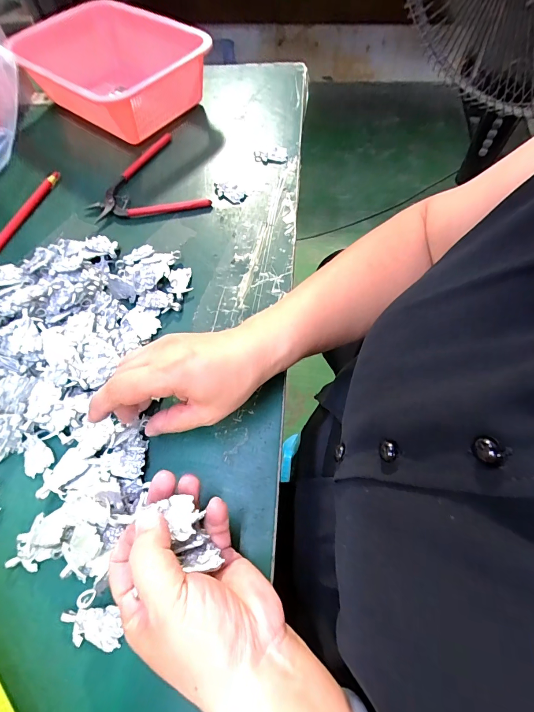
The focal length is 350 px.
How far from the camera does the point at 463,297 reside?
175mm

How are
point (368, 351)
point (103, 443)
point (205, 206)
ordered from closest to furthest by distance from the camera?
point (368, 351), point (103, 443), point (205, 206)

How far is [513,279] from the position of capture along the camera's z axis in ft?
0.510

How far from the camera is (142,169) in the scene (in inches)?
17.98

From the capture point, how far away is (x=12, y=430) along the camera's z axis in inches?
11.39

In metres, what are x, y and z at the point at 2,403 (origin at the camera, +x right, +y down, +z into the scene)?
(-0.220, 0.039, 0.289)

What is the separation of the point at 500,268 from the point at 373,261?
5.41 inches

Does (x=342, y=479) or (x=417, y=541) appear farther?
(x=342, y=479)

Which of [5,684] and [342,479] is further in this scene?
[5,684]

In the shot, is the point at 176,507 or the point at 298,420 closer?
the point at 176,507

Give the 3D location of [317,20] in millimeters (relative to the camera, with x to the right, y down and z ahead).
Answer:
(229, -1536, 1589)

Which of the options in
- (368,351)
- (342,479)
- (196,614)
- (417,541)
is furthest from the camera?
(368,351)

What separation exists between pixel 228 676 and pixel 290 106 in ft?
2.017

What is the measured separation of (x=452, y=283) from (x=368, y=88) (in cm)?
211.4

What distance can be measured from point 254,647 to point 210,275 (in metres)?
0.312

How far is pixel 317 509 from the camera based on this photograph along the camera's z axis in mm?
284

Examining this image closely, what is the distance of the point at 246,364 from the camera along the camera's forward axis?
0.821 ft

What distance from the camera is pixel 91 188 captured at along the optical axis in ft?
1.440

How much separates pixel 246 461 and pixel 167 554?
0.107 m

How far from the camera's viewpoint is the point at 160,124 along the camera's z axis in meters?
0.516

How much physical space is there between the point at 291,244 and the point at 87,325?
0.739 ft

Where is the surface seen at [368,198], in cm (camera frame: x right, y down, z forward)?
(44.4, -68.9, 152.3)

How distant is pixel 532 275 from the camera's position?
149 millimetres
